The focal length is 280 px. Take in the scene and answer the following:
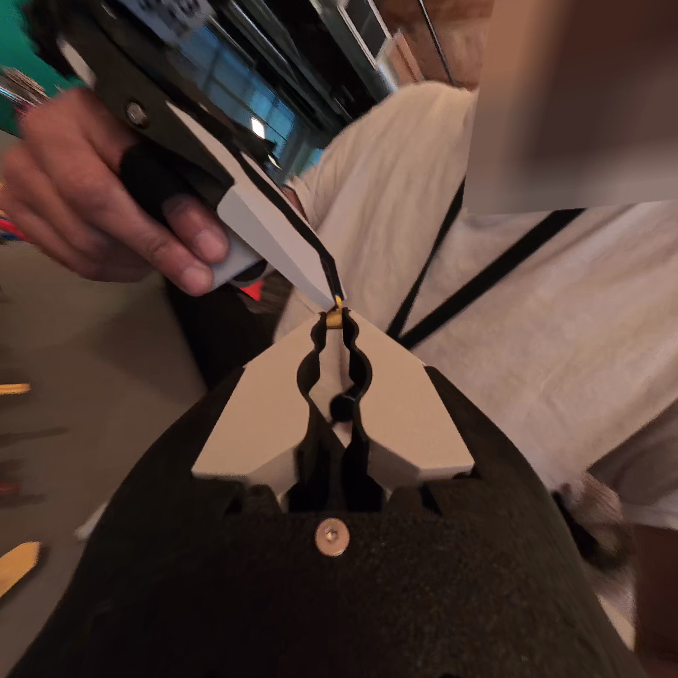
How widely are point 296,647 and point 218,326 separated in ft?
1.002

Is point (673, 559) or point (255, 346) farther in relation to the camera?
point (255, 346)

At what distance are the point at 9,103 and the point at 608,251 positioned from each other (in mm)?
1164

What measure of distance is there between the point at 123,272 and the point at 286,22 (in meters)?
6.286

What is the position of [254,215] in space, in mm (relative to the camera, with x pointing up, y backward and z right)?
(49, -114, -34)

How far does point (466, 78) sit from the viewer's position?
3439mm

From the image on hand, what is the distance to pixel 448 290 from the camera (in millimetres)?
265

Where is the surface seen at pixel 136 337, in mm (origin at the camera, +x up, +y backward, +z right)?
(1, -256, -182)

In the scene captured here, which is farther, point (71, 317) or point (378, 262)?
point (378, 262)

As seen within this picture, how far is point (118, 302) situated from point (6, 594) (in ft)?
0.776

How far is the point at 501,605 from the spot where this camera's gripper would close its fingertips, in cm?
12.5

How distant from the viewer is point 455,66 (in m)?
3.418

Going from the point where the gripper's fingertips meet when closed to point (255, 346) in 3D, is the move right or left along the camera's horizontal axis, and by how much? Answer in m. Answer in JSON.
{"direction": "left", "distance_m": 0.093}

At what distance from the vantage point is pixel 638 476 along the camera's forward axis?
0.195 meters

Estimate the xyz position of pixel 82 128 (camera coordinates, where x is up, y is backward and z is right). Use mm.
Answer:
(91, -123, -111)

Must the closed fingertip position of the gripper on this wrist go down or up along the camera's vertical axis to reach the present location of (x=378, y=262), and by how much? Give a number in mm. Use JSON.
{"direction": "up", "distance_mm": 70}

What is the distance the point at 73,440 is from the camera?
6.31 inches

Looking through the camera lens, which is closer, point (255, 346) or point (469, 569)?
point (469, 569)

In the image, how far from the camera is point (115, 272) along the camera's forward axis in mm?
162

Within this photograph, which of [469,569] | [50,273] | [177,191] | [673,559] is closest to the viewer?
[469,569]

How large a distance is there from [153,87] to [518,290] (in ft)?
0.815

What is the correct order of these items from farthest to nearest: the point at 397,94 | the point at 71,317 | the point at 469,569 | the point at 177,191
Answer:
1. the point at 397,94
2. the point at 71,317
3. the point at 177,191
4. the point at 469,569

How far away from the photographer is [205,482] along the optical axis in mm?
62

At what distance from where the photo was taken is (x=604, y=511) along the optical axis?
0.234 meters

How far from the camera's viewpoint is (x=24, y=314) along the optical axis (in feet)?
0.689

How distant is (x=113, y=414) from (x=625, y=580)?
47.5 centimetres

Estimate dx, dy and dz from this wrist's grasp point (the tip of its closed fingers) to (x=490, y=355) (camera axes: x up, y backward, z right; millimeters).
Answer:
(-28, -79, 124)
